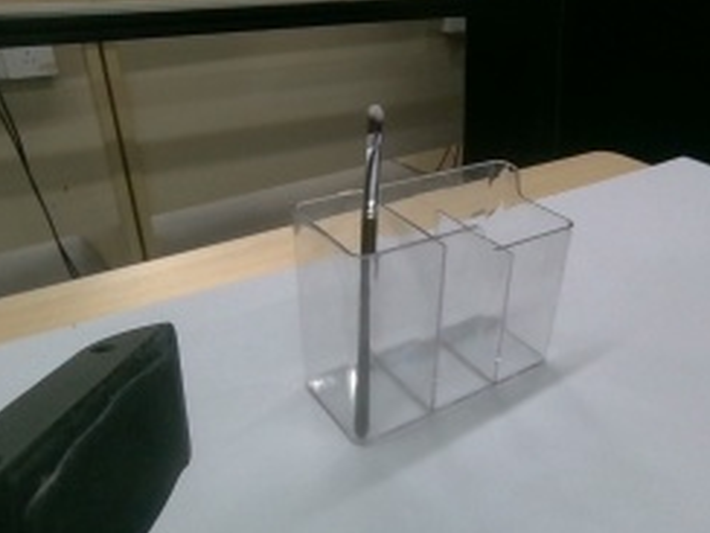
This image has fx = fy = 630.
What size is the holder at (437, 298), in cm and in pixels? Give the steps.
Actual size: about 13.4 cm
Opposite edges: (300, 328), (562, 271)
Apparent size = sqrt((562 - 300)^2 + (328 - 271)^2) = 268 px
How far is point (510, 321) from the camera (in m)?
0.318
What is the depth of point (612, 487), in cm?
28.1
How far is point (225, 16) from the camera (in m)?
1.001
